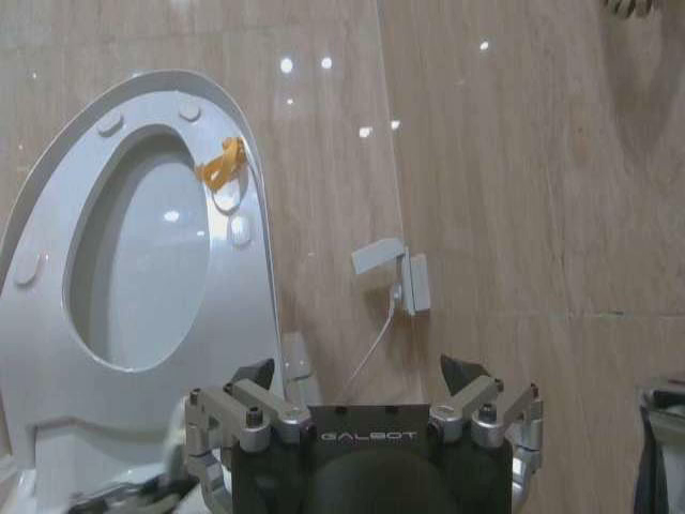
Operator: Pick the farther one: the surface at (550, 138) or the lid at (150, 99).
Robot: The lid at (150, 99).
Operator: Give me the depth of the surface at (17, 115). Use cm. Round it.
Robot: 81 cm.
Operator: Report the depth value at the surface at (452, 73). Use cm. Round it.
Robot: 51 cm.
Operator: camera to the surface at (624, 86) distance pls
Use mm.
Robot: 239 mm.
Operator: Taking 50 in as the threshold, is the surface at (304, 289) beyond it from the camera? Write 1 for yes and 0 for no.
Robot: 0
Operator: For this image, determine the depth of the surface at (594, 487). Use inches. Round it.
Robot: 11 in.
